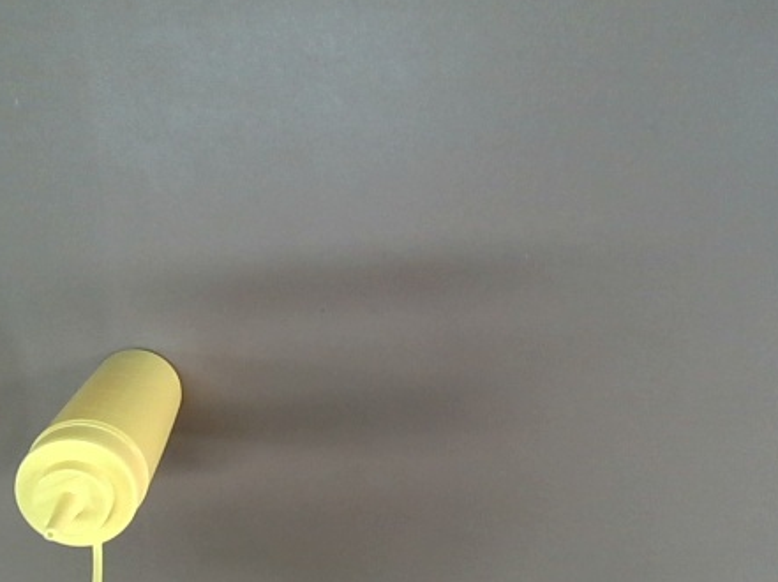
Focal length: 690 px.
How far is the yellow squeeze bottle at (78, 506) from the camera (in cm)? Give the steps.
Real size ≈ 5.9 cm
Edge pixels: (14, 486), (129, 522)
Size in the image = √((129 − 14)² + (522 − 486)²) = 121 px
Distance = focal length × real size ÷ size in the image = 690 × 5.9 ÷ 121 = 33.6 cm
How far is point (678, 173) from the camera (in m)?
0.461
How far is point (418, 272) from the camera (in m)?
0.478
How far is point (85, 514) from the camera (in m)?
0.342
